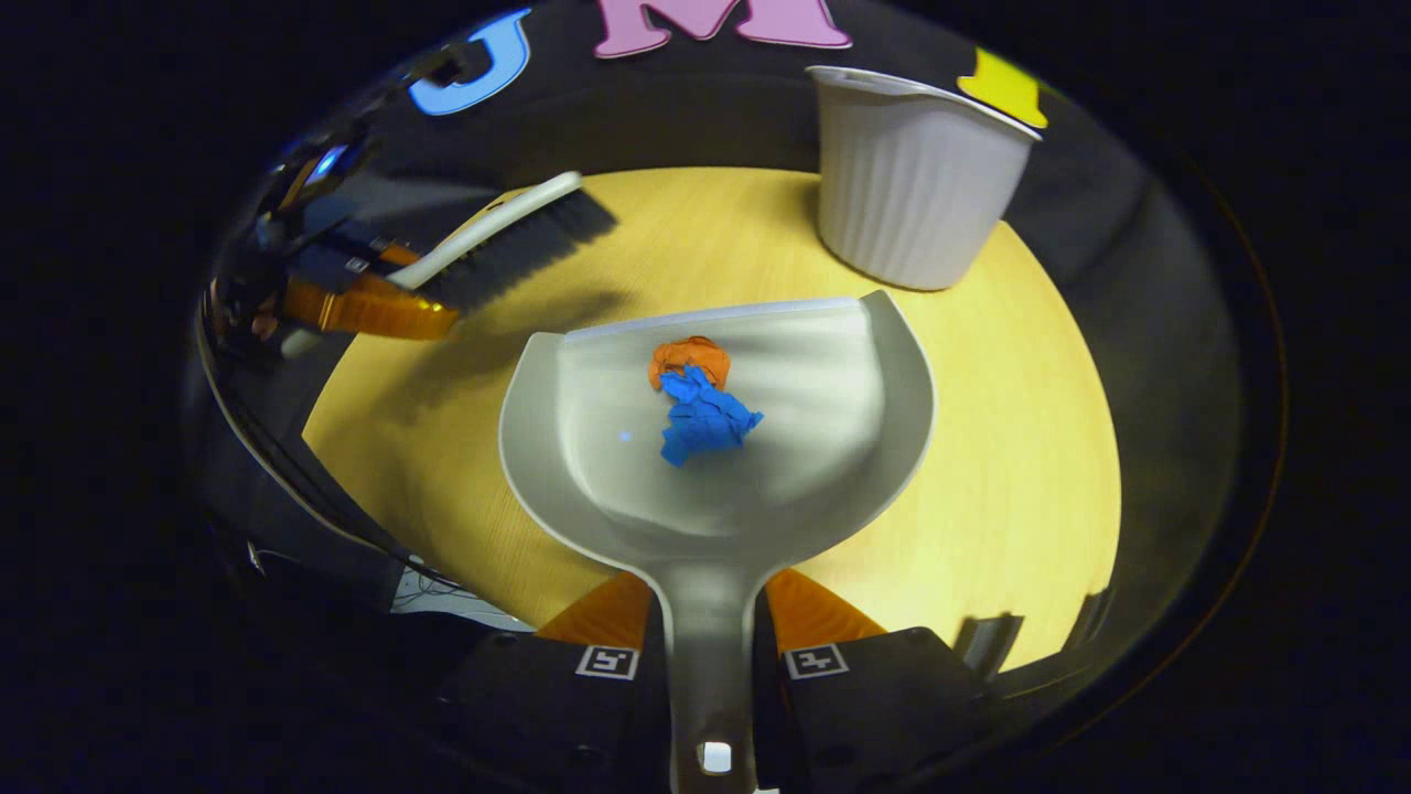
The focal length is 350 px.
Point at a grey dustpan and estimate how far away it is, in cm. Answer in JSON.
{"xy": [817, 441], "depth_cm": 16.4}
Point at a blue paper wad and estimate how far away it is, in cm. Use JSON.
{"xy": [707, 419], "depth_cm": 17.5}
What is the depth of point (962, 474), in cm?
18.6
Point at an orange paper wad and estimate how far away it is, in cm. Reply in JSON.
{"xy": [688, 358], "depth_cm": 18.4}
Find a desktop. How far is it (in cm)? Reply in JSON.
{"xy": [993, 441], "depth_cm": 19.2}
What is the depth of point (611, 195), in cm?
44.4
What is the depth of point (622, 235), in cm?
36.8
